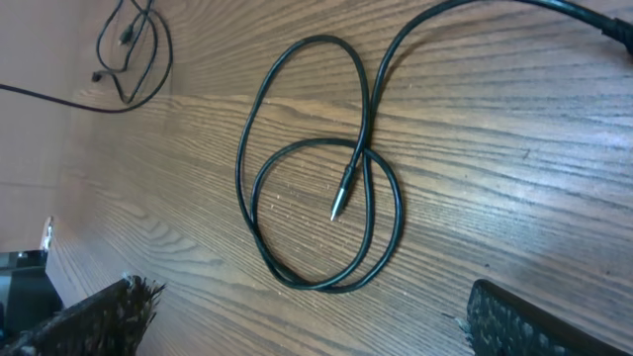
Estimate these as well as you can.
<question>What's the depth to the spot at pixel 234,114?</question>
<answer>32.5 centimeters</answer>
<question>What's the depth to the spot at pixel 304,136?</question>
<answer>26.4 centimeters</answer>
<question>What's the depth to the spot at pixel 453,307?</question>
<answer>18.2 centimeters</answer>
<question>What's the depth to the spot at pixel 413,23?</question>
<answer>20.3 centimeters</answer>
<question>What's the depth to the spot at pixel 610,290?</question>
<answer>14.2 centimeters</answer>
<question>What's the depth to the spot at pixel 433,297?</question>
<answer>18.9 centimeters</answer>
